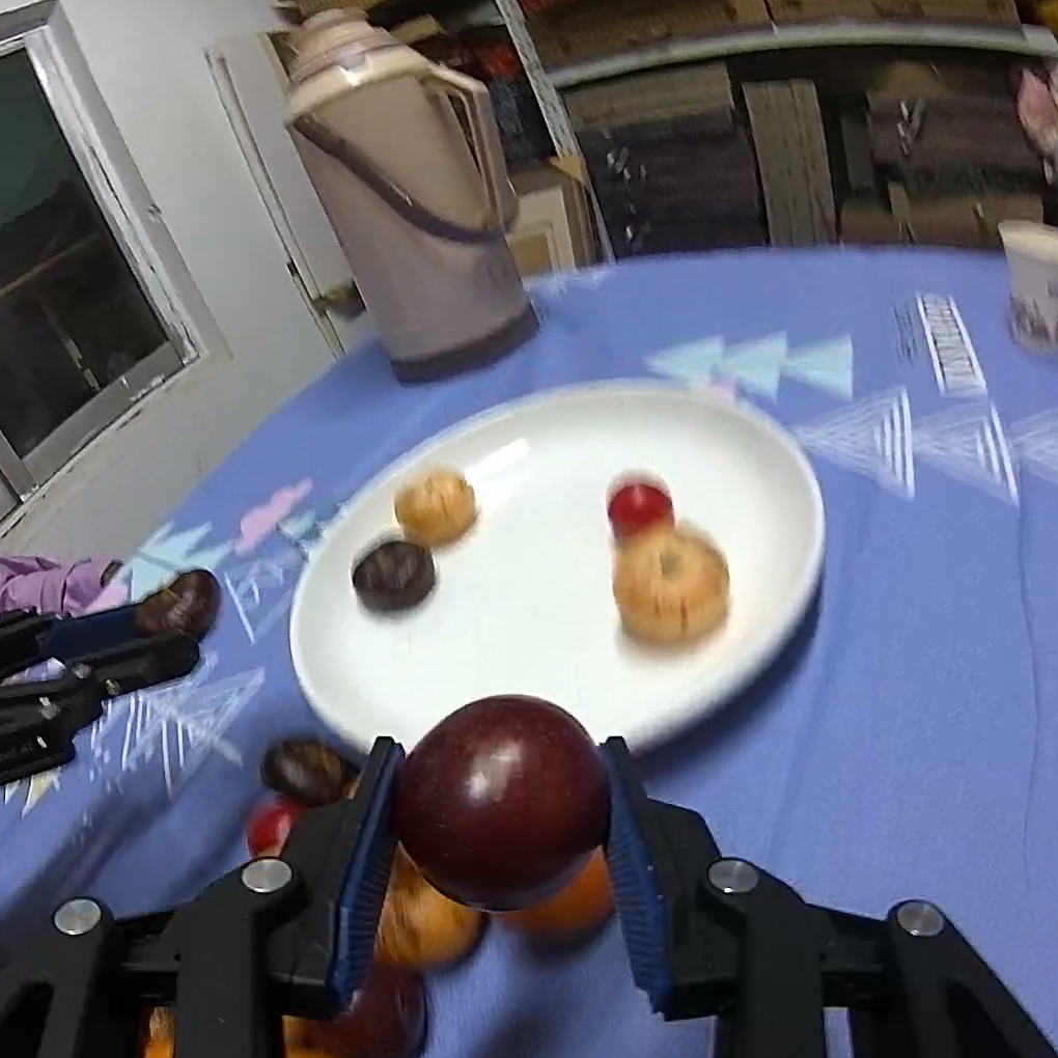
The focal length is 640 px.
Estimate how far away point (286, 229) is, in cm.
140.5
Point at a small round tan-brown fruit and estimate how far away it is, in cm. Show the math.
Pixel: (440, 503)
Opposite edges: (404, 529), (470, 487)
Apparent size = sqrt((470 - 404)**2 + (529 - 487)**2) = 78 px
Actual size ~ 4.2 cm
Distance = focal length * actual size / apparent size = 640 * 4.2 / 78 = 34.5 cm
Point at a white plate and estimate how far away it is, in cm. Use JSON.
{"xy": [520, 611], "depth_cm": 29.8}
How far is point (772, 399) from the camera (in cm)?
37.1
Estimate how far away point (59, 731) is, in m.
0.154
